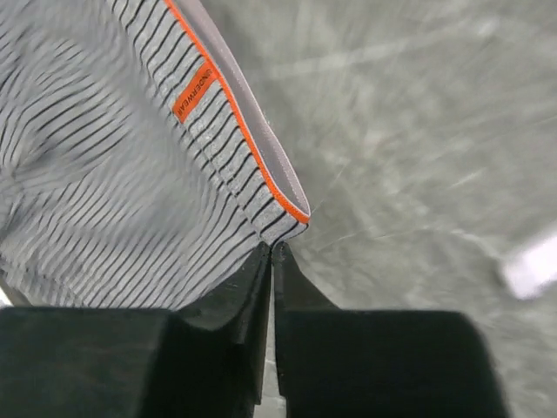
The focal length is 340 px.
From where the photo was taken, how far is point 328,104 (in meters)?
0.28

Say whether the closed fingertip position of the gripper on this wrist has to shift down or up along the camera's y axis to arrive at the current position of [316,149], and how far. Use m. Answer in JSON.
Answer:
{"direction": "up", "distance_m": 0.065}

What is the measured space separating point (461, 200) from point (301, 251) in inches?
5.53

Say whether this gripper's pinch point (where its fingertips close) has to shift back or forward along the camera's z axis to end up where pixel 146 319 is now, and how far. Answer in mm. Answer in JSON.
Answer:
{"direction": "back", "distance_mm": 115}

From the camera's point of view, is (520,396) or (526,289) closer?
(526,289)

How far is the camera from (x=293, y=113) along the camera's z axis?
277mm

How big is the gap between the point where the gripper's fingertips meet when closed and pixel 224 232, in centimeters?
5.1

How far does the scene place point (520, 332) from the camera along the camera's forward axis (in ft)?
0.93

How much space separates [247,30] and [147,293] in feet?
0.70

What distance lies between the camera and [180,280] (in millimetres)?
209

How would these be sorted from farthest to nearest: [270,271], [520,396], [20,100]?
[520,396], [20,100], [270,271]

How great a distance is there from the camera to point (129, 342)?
1.26 inches

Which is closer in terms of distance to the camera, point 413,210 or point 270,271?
point 270,271

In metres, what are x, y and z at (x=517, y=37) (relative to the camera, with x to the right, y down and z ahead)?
(0.200, -0.146, 0.291)

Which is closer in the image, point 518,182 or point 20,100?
point 20,100

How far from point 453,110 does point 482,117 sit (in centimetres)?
2.6

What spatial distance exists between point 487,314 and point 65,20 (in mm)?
404

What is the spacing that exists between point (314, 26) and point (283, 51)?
0.112ft

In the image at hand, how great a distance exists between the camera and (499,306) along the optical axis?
283mm

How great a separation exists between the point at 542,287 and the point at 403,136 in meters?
0.16

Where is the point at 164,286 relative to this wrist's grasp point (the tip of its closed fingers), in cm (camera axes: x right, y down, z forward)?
(-7.0, 3.1, 6.4)

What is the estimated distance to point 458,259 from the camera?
0.28 meters

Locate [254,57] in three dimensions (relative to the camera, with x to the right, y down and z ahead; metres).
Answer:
(-0.025, -0.121, 0.276)

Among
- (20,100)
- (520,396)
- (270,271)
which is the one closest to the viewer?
(270,271)

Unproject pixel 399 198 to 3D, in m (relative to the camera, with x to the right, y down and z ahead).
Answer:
(0.094, -0.007, 0.280)

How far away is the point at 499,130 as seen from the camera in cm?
28.8

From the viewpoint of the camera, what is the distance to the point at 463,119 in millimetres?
286
